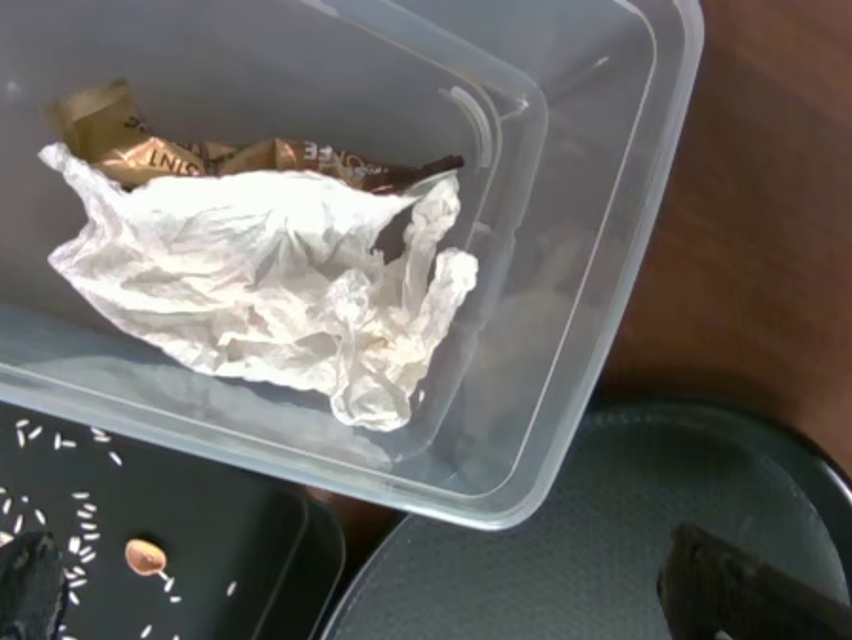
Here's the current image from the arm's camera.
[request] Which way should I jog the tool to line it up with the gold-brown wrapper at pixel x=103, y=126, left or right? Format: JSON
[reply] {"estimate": "left"}
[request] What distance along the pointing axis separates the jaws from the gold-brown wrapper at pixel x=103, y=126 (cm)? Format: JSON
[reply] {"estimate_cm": 16.3}
